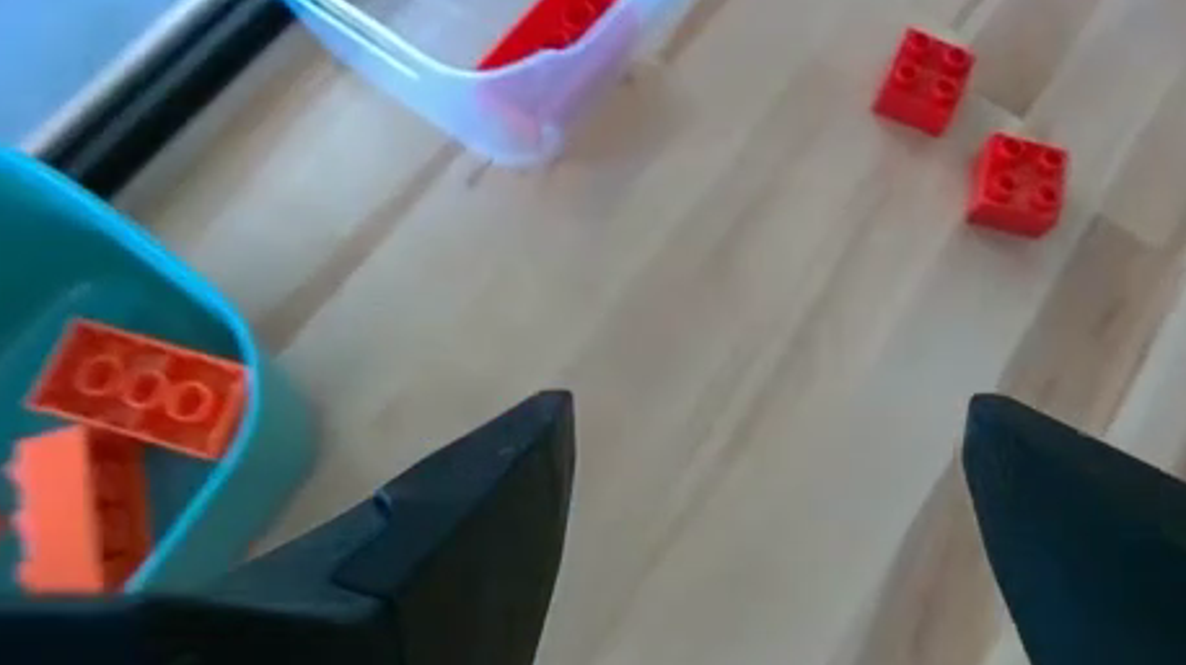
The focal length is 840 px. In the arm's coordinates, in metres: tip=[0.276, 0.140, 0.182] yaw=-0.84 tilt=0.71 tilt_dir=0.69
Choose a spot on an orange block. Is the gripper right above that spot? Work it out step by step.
Orange block: pixel (138, 386)
Going straight down, the gripper lands at: (721, 544)
Error right in the image: about -0.202 m
Error up in the image: about 0.049 m
Image right, in the arm's axes = (cos(yaw), sin(yaw)) = (cos(-0.84), sin(-0.84)) = (0.667, -0.745)
Image up, in the arm's axes = (-sin(yaw), cos(yaw)) = (0.745, 0.667)
Move = error right * image right + error up * image up = -0.202 * (0.667, -0.745) + 0.049 * (0.745, 0.667) = (-0.098, 0.183) m
Goal = tip + move = (0.276, 0.140) + (-0.098, 0.183) = (0.178, 0.323) m
Length of the move = sqrt((-0.098)^2 + 0.183^2) = 0.208 m
Lined up (within 0.02 m)? 0.208 >= 0.02, so no
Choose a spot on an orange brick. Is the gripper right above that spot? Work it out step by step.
Orange brick: pixel (73, 472)
Going straight down, the gripper lands at: (721, 544)
Error right in the image: about -0.207 m
Error up in the image: about 0.018 m
Image right, in the arm's axes = (cos(yaw), sin(yaw)) = (cos(-0.84), sin(-0.84)) = (0.667, -0.745)
Image up, in the arm's axes = (-sin(yaw), cos(yaw)) = (0.745, 0.667)
Move = error right * image right + error up * image up = -0.207 * (0.667, -0.745) + 0.018 * (0.745, 0.667) = (-0.125, 0.166) m
Goal = tip + move = (0.276, 0.140) + (-0.125, 0.166) = (0.151, 0.306) m
Length of the move = sqrt((-0.125)^2 + 0.166^2) = 0.208 m
Lined up (within 0.02 m)? 0.208 >= 0.02, so no
